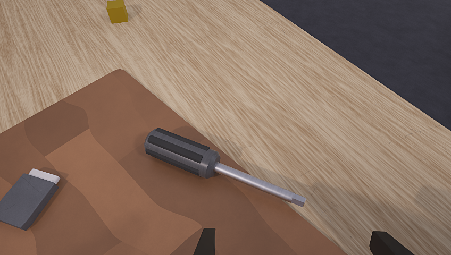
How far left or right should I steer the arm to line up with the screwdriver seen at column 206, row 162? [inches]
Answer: Should be 2.0 in left.
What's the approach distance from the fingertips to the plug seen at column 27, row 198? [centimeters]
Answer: Still 8.7 cm.
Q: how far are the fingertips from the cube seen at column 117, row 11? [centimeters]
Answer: Distance is 39.3 cm.
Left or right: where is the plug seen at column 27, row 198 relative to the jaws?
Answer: My answer: left.
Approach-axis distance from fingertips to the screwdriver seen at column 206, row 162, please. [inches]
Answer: 3.8 in from the fingertips.
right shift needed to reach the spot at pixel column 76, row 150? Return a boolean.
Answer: false
